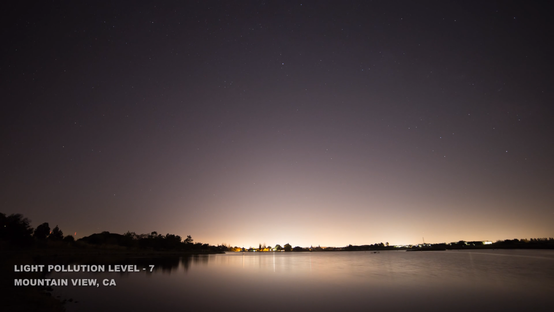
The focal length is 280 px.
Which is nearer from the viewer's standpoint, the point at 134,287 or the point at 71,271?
the point at 134,287

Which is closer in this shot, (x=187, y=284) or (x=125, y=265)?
(x=187, y=284)

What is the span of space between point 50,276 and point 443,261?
85.4m

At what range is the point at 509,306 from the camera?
814 inches

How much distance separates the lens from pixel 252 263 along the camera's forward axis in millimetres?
79062

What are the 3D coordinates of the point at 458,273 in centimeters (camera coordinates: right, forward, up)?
(2802, 4341, -1806)

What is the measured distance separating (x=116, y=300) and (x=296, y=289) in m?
15.9

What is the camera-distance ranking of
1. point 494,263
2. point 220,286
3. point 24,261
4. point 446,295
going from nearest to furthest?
point 446,295, point 220,286, point 24,261, point 494,263

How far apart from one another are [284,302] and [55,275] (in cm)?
2696

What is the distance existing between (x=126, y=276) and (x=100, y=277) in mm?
3134

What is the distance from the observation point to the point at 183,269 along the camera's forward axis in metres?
49.7

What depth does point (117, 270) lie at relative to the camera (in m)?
41.3

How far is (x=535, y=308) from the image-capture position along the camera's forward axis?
19.9m

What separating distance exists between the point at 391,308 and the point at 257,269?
3901 cm

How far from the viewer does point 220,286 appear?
102ft

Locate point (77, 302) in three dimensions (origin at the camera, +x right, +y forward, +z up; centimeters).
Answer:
(-1350, 1900, -988)

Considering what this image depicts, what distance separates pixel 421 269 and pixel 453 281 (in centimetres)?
1956

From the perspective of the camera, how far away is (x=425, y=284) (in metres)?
31.2

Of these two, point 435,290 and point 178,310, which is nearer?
point 178,310

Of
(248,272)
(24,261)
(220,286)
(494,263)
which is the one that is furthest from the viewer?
(494,263)

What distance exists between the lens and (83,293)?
74.2 ft

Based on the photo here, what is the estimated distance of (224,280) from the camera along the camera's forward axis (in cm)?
3647

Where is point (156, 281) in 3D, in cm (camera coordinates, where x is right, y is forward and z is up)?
(-1391, 3241, -1442)
